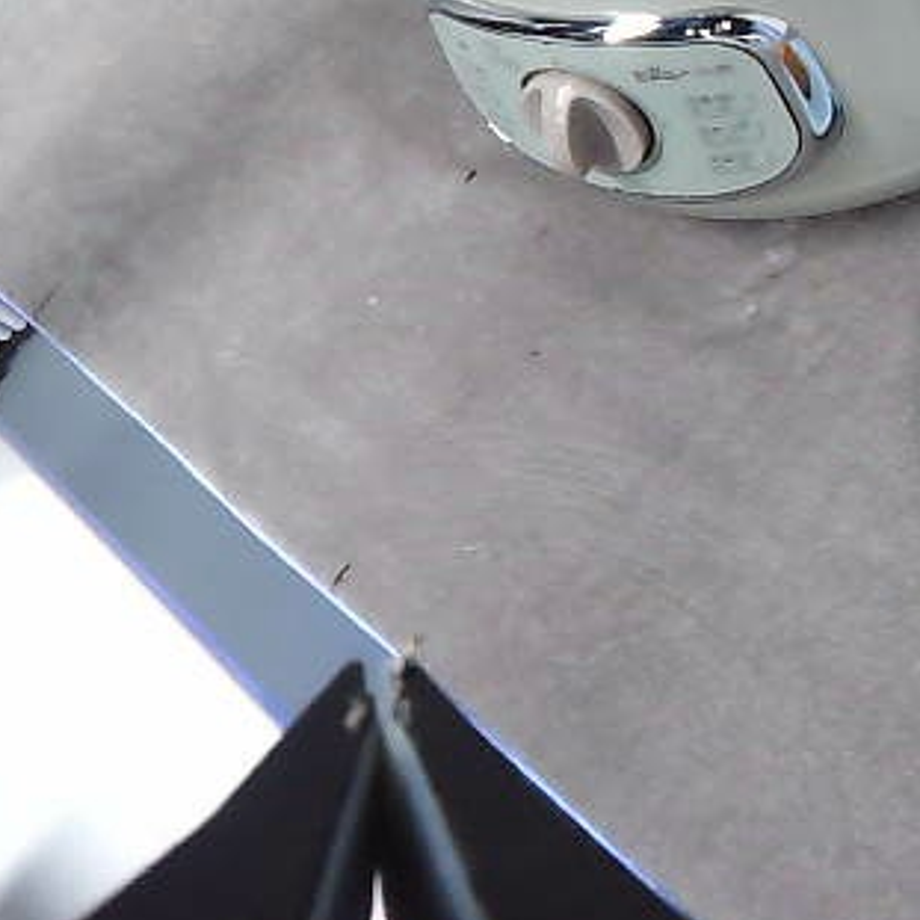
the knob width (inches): 1.5
